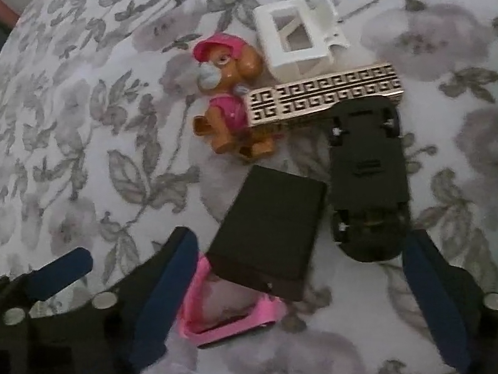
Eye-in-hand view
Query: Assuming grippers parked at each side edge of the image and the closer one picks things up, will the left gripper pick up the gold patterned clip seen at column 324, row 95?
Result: no
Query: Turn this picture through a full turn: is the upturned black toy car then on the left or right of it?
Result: right
